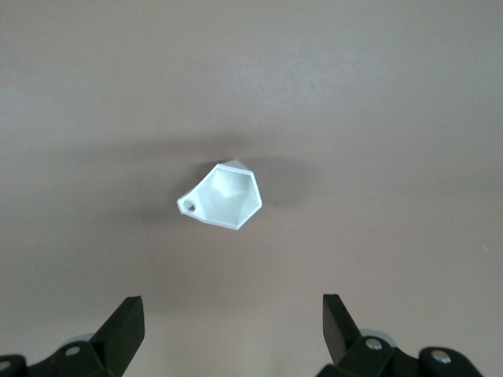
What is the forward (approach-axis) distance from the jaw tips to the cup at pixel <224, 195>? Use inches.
Approx. 11.9 inches

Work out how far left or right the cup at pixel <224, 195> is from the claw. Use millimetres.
31 millimetres left

